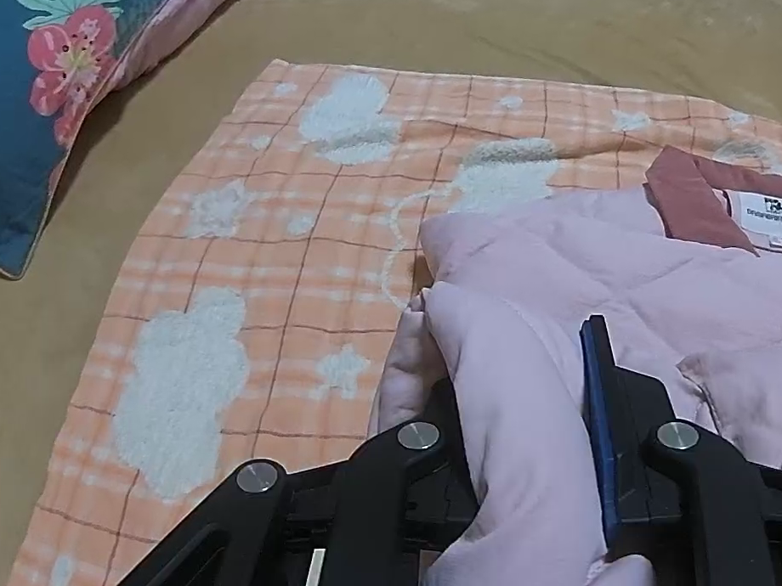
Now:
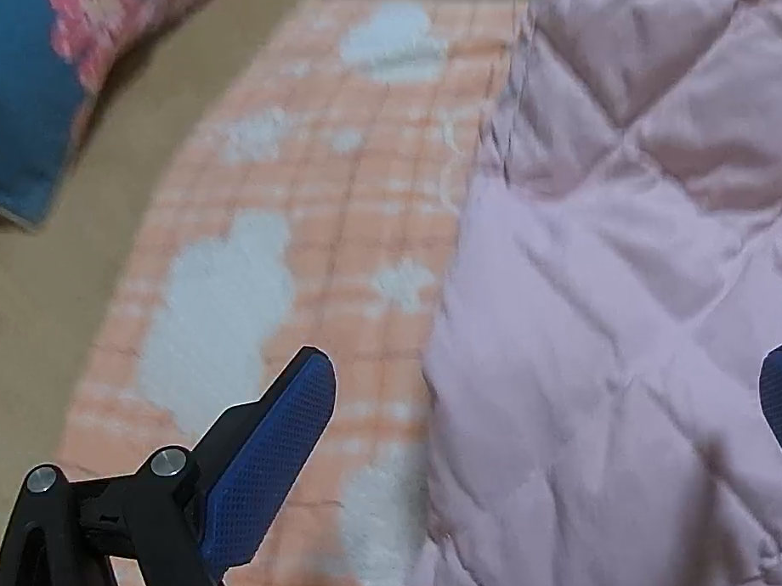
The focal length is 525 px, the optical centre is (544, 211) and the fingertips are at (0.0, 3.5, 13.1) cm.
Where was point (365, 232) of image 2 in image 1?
[312, 317]
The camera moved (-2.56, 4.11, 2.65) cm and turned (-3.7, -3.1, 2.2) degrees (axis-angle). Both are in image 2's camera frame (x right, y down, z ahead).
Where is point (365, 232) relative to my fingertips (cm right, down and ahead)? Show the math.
In image 1: (312, 317)
Lens distortion: too large to triangulate
Depth ≈ 29.4 cm
Right of the camera ≈ -10.4 cm
Down from the camera ≈ 1.2 cm
From the fingertips = (right, down, depth) - fingertips = (-10.4, 1.2, 29.4) - (0.0, 3.5, 13.1) = (-10.4, -2.3, 16.3) cm
If I closed now, would that point be between the fingertips? no
